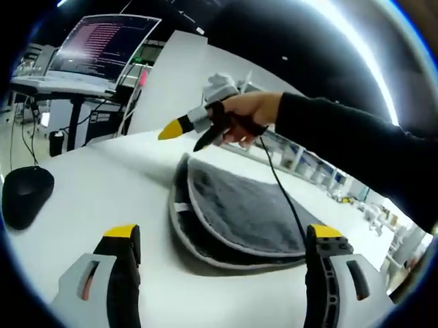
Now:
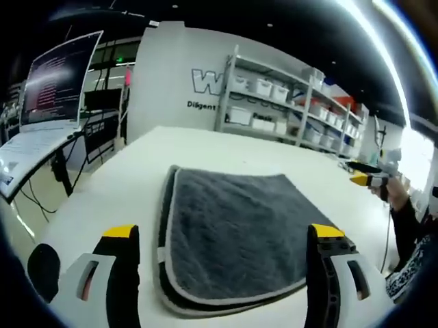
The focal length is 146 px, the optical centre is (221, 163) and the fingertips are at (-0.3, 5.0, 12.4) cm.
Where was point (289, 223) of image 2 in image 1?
[289, 214]
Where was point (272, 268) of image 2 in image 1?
[278, 238]
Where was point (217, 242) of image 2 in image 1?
[230, 210]
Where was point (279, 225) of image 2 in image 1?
[280, 213]
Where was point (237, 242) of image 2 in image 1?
[244, 214]
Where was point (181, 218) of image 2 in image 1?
[196, 187]
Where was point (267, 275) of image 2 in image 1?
[275, 241]
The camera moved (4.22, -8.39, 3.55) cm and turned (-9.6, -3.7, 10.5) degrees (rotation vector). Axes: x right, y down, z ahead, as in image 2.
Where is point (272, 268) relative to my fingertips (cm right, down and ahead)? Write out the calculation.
Match in image 1: (278, 238)
Lens distortion: too large to triangulate
Depth by eye ≈ 15.0 cm
Right of the camera ≈ 6.9 cm
Down from the camera ≈ 14.3 cm
Offset = (right, down, depth) - fingertips = (6.9, 14.3, 15.0) - (-0.3, 5.0, 12.4) = (7.2, 9.3, 2.6) cm
Between the fingers? no
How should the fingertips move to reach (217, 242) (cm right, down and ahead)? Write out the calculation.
Match in image 1: (230, 210)
Lens distortion: too large to triangulate
Depth by eye ≈ 18.5 cm
Right of the camera ≈ -0.5 cm
Down from the camera ≈ 11.3 cm
Offset = (right, down, depth) - fingertips = (-0.5, 11.3, 18.5) - (-0.3, 5.0, 12.4) = (-0.2, 6.3, 6.1) cm
Between the fingers? no
